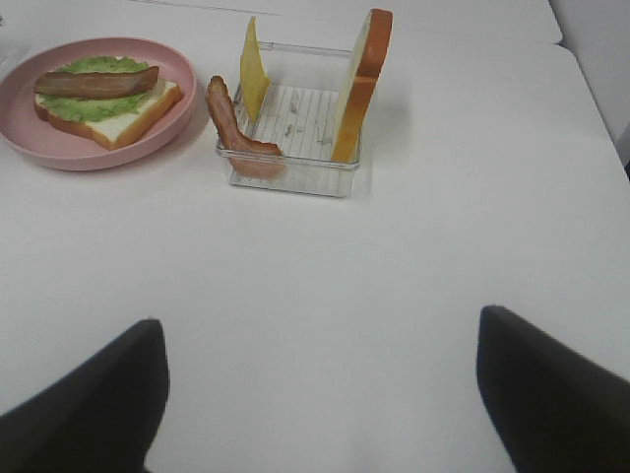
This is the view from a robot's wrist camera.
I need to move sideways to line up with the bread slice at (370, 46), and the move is 5.4 cm right.
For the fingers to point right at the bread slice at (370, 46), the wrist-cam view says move up.
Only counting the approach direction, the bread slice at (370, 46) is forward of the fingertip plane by 33.9 cm.
